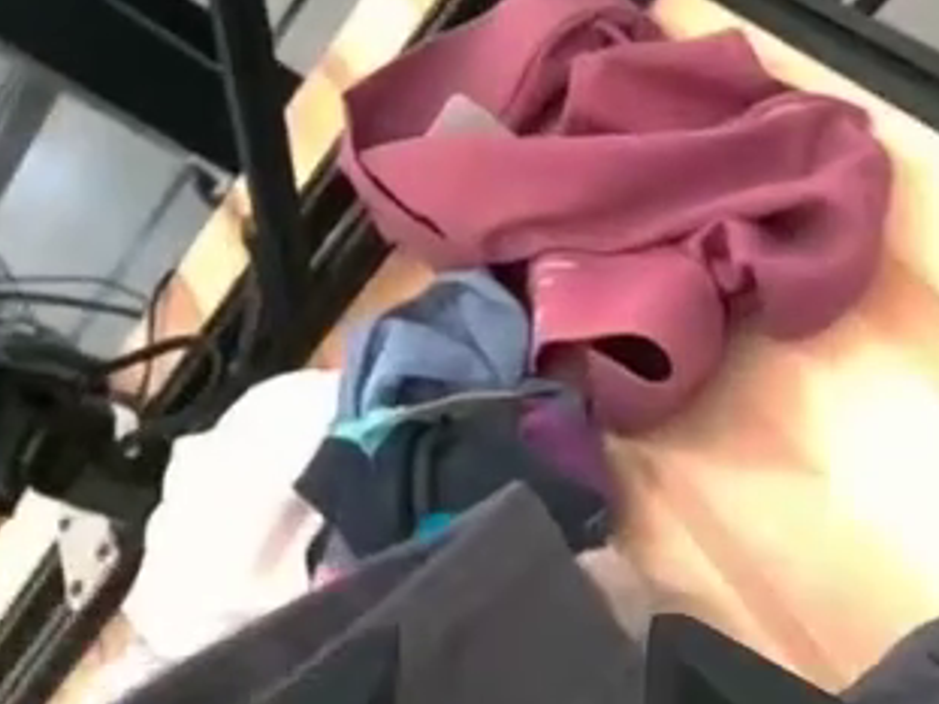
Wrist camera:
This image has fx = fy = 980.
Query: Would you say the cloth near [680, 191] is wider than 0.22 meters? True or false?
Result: False.
